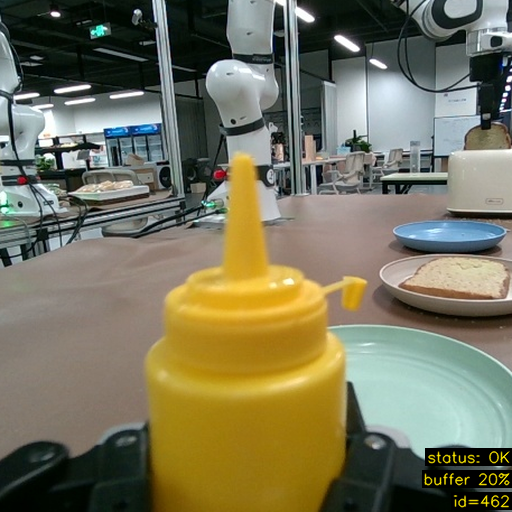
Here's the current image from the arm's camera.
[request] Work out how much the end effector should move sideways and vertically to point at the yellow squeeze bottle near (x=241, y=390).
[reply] left by 0.1 centimeters, up by 3.8 centimeters
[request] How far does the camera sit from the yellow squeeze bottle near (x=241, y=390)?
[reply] 9.0 centimeters
